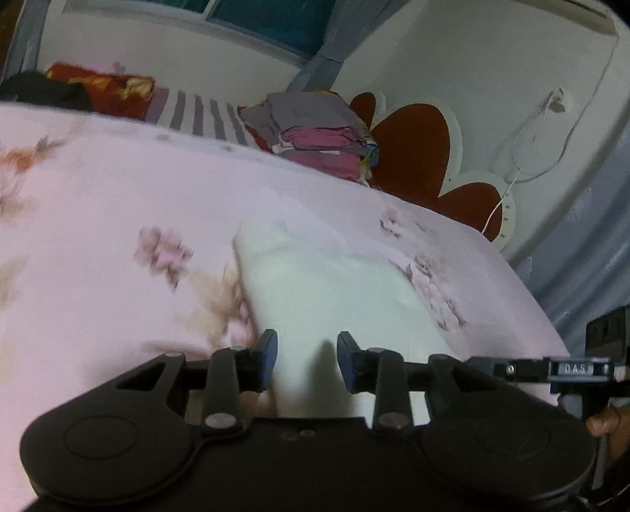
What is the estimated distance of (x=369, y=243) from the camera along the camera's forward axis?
403 millimetres

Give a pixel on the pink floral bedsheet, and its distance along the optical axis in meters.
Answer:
(99, 189), 0.207 meters

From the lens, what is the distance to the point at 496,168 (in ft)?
3.323

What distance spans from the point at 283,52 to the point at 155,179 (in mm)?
1655

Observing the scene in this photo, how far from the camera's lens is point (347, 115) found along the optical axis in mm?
1343

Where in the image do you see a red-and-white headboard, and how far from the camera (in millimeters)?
[417,150], 1293 millimeters

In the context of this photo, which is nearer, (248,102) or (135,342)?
(135,342)

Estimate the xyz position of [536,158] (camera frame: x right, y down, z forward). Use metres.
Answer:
(0.916, -0.440, 0.862)

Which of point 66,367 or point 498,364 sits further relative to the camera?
point 498,364

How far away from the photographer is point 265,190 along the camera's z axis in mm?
356

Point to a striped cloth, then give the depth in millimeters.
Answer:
[201, 114], 1178 millimeters

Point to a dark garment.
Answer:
(43,91)

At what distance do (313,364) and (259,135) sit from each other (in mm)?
1316

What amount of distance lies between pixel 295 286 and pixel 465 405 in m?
0.156

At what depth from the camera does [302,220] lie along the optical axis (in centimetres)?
35.1

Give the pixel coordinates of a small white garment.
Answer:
(335,292)

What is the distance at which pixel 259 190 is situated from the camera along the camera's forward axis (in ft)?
1.136

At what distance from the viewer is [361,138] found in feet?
4.262

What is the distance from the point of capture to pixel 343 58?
147.2 centimetres

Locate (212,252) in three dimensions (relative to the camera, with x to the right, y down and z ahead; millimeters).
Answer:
(-80, -13, 234)

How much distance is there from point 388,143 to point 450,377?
1.574m

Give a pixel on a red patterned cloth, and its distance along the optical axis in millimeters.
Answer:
[102,87], 722 millimeters
